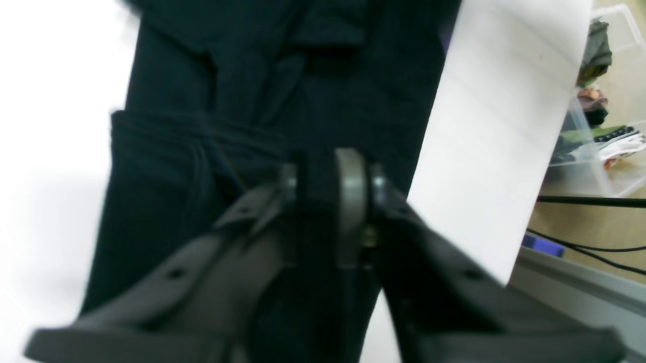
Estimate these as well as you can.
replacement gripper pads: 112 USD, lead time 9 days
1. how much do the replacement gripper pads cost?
112 USD
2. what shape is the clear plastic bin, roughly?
a box with rounded corners
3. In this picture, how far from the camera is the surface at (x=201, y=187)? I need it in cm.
18.8
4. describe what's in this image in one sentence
A blurry dark gripper is over a piece of black fabric on a white surface, with a clear plastic bin of fabric items off to the right.
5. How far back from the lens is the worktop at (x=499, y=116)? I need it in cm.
21.9
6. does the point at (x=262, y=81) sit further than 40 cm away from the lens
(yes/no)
No.
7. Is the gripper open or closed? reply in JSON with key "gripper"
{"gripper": "closed"}
